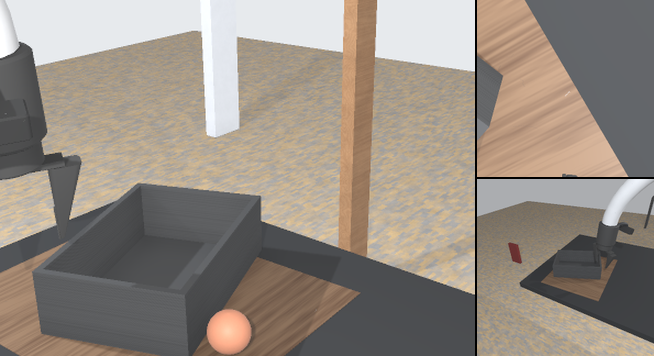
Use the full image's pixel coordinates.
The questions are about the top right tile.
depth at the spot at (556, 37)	225 mm.
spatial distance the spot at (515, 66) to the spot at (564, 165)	72 mm.
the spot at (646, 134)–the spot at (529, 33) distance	95 mm.
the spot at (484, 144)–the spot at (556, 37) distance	82 mm.
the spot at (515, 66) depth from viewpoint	229 mm.
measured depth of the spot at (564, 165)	254 mm.
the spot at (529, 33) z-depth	222 mm.
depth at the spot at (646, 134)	250 mm.
